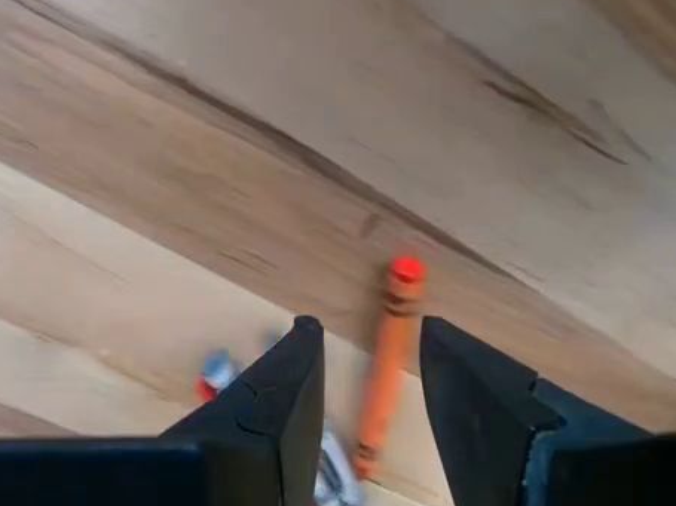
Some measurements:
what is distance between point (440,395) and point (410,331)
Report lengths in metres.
0.05 m.

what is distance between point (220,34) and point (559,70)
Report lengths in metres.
0.07 m.

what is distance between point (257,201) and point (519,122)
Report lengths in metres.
0.06 m.

